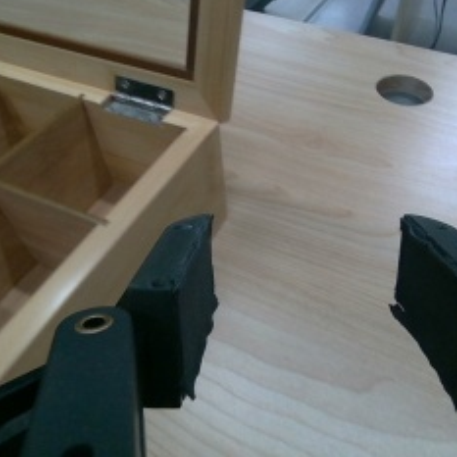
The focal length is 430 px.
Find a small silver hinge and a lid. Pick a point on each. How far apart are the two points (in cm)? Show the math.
Small silver hinge: pixel (142, 101), depth ~ 23.0 cm
Lid: pixel (65, 48), depth ~ 23.9 cm
Gap across the image ~ 5.6 cm
Depth gap = 23.9 - 23.0 = 0.9 cm
Total distance = sqrt(gap across the image**2 + depth gap**2) = sqrt(5.6**2 + 0.9**2) = 5.7 cm
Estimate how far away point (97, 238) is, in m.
0.17
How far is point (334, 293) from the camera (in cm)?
23.8
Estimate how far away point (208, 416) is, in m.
0.20
